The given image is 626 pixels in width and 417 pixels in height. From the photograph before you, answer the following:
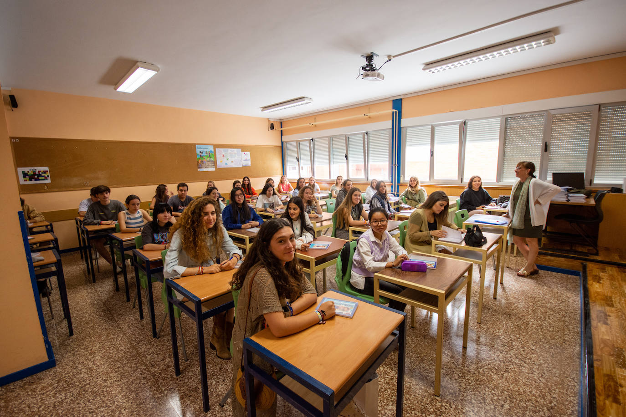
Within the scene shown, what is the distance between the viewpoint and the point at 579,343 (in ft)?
7.70

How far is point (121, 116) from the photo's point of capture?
20.2ft

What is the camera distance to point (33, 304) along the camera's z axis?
83.0 inches

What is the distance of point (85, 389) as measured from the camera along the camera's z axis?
6.61 ft

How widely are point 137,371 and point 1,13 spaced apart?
3656 millimetres

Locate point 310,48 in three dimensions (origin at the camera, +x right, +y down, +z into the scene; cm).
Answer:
(-4, -225, 377)

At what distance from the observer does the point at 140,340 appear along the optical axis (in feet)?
8.43

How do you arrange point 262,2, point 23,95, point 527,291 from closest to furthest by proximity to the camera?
point 262,2, point 527,291, point 23,95

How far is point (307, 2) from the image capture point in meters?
2.68

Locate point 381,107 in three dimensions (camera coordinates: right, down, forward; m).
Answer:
(1.83, -2.70, 7.20)

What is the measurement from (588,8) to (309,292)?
14.3ft

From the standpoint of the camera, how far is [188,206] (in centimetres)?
236

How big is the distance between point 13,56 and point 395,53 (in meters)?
5.32

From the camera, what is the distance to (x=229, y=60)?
13.3 feet

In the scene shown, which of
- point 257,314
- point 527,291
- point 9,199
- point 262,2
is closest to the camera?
point 257,314

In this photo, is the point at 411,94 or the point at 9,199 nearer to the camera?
the point at 9,199

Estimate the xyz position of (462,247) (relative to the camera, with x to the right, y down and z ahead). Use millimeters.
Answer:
(1534, 404, 2752)

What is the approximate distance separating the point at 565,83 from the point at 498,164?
5.49 feet

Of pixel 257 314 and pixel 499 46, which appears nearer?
pixel 257 314

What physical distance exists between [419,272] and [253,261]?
4.28ft

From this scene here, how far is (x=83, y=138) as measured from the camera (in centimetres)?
572

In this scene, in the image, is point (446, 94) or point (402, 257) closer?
point (402, 257)

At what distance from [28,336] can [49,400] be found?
539 mm
